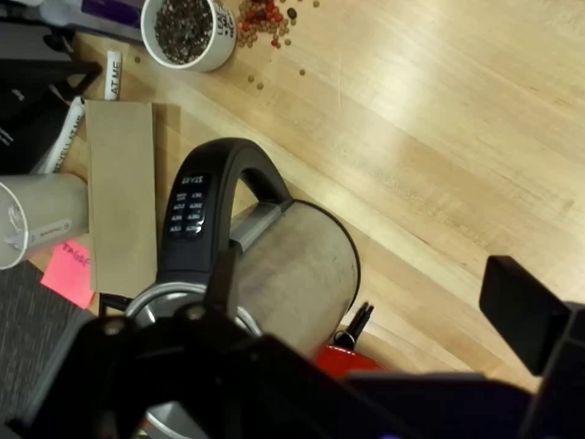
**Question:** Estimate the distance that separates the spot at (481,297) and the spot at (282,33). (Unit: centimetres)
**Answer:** About 36.4 cm apart.

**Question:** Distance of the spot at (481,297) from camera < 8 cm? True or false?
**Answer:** false

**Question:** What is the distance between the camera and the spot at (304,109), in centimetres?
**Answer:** I'd estimate 45.6 cm.

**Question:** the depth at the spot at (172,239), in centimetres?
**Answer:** Close to 28.9 cm.

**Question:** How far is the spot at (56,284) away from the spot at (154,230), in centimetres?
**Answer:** My estimate is 18.6 cm.

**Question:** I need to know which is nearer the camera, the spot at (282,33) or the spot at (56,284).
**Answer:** That would be the spot at (282,33).

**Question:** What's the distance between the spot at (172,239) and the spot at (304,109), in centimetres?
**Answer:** They're about 22.8 cm apart.

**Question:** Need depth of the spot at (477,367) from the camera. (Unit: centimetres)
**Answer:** Approximately 46.0 cm.

